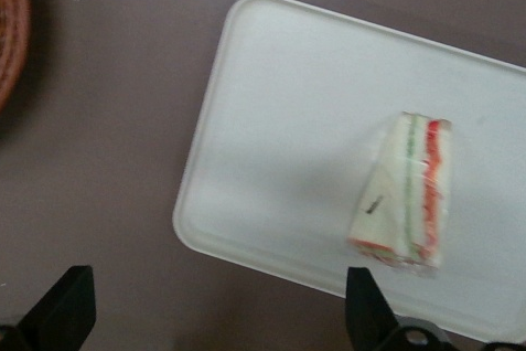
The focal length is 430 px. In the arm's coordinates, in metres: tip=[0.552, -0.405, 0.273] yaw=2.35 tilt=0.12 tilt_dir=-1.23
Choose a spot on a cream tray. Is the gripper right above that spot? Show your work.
Cream tray: pixel (286, 141)
Spot straight below the gripper: (269, 156)
Error right in the image ≈ 0.016 m
Error up in the image ≈ 0.015 m
Image right, in the arm's axes = (cos(yaw), sin(yaw)) = (cos(2.35), sin(2.35)) = (-0.703, 0.711)
Image up, in the arm's axes = (-sin(yaw), cos(yaw)) = (-0.711, -0.703)
Move = error right × image right + error up × image up = 0.016 × (-0.703, 0.711) + 0.015 × (-0.711, -0.703) = (-0.022, 0.001) m
Target = tip + move = (0.552, -0.405) + (-0.022, 0.001) = (0.530, -0.404) m
Distance to move = √((-0.022)² + 0.001²) = 0.022 m
Lined up (within 0.02 m)? 0.022 ≥ 0.02, so no
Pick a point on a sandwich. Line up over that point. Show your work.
Sandwich: pixel (409, 189)
Spot straight below the gripper: (269, 156)
Error right in the image ≈ 0.132 m
Error up in the image ≈ -0.027 m
Image right, in the arm's axes = (cos(yaw), sin(yaw)) = (cos(2.35), sin(2.35)) = (-0.703, 0.711)
Image up, in the arm's axes = (-sin(yaw), cos(yaw)) = (-0.711, -0.703)
Move = error right × image right + error up × image up = 0.132 × (-0.703, 0.711) + (-0.027) × (-0.711, -0.703) = (-0.074, 0.113) m
Target = tip + move = (0.552, -0.405) + (-0.074, 0.113) = (0.478, -0.292) m
Distance to move = √((-0.074)² + 0.113²) = 0.135 m
Lined up before the move (within 0.02 m)? 0.135 ≥ 0.02, so no
